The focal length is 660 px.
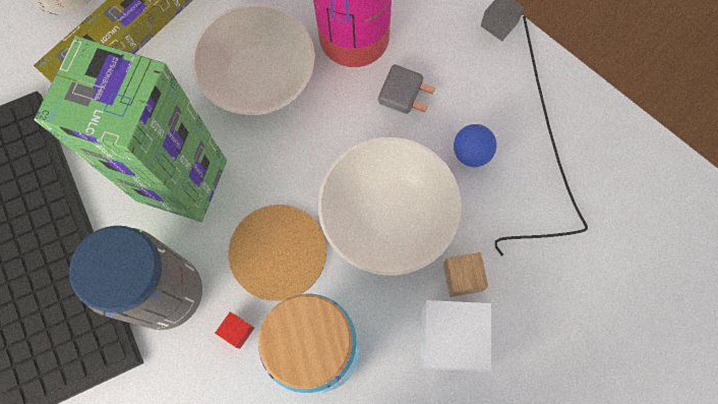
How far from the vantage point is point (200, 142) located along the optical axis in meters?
0.590

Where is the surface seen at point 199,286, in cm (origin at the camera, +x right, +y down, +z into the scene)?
(-14.9, 8.0, 62.5)

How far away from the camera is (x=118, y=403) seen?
0.613 meters

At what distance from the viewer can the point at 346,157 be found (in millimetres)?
637

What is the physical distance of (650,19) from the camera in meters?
1.698

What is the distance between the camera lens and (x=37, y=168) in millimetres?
661

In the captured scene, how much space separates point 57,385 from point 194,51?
340 millimetres

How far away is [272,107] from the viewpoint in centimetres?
67.2

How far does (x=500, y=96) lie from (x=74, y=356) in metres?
0.487

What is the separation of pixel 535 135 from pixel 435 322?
0.234m

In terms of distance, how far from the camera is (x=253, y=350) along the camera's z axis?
624mm

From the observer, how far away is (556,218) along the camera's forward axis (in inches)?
25.72

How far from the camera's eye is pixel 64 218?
0.645 m

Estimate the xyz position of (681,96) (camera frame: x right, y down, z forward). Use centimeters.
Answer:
(81.4, -26.7, 163.8)

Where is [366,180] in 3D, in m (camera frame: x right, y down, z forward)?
(0.008, -0.021, 0.660)
